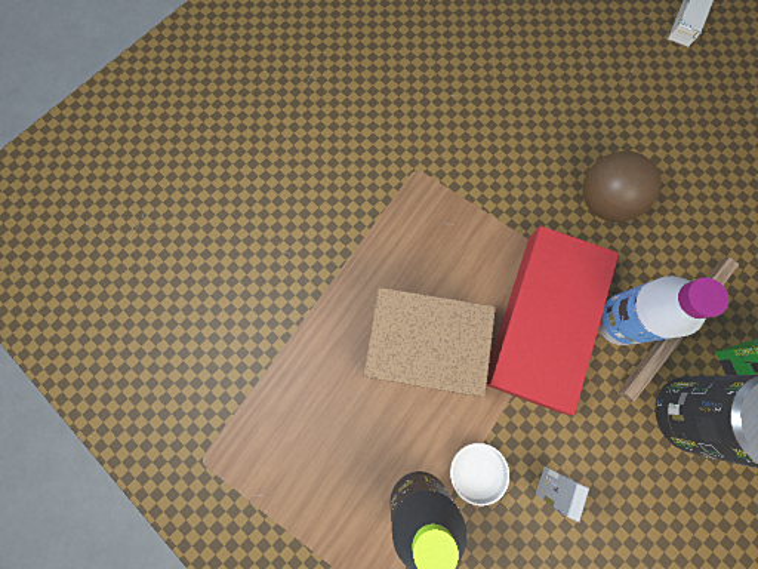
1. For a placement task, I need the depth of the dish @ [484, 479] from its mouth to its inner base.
around 1.1 centimeters
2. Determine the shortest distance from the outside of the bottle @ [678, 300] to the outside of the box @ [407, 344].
around 11.8 centimeters
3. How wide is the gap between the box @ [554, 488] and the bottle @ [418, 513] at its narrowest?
around 8.3 centimeters
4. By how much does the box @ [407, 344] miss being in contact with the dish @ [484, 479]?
around 4.4 centimeters
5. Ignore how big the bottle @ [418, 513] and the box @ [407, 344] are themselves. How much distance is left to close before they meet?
around 7.9 centimeters
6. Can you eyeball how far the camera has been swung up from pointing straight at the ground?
around 12 degrees
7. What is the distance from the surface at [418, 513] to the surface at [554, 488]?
around 14.5 centimeters
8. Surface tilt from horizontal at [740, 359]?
around 90 degrees
